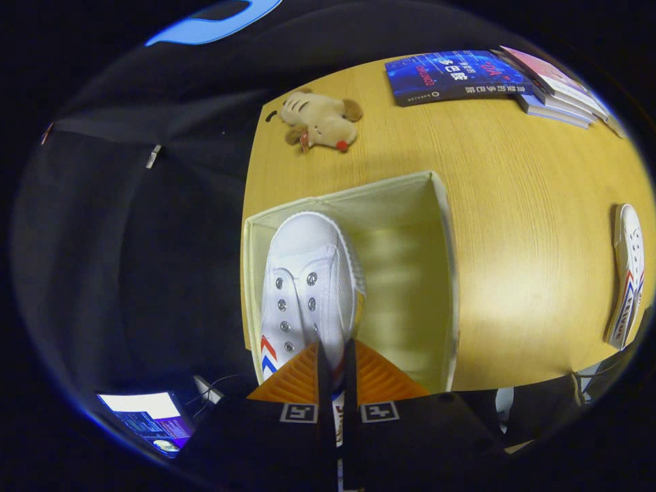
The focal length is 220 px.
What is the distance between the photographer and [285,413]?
0.059m

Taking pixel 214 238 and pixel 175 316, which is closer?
pixel 175 316

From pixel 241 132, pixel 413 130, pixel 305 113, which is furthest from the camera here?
pixel 241 132

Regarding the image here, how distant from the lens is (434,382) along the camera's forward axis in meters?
0.250

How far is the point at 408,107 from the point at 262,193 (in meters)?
0.392

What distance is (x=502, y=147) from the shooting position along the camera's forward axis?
0.234 metres

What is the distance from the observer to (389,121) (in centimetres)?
35.0

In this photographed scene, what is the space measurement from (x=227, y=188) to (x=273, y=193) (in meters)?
0.572

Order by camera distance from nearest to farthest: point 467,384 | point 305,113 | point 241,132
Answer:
1. point 467,384
2. point 305,113
3. point 241,132

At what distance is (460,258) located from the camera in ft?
0.882

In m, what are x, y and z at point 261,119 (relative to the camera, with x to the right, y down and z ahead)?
(-0.226, -0.482, 0.611)

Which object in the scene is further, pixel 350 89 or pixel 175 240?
pixel 175 240

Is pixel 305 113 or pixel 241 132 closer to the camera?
pixel 305 113

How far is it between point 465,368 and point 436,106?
506mm

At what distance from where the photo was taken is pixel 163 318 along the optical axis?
658mm

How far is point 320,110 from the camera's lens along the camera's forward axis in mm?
363

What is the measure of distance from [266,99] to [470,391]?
1.114m

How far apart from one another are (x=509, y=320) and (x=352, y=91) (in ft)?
1.980

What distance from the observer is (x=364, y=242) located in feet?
1.132

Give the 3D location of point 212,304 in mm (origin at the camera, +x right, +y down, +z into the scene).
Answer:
(-488, 273, 821)

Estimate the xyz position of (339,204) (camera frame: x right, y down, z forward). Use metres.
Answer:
(0.010, -0.042, 0.197)

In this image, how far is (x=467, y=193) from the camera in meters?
0.270

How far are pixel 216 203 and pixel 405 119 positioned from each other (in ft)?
2.740
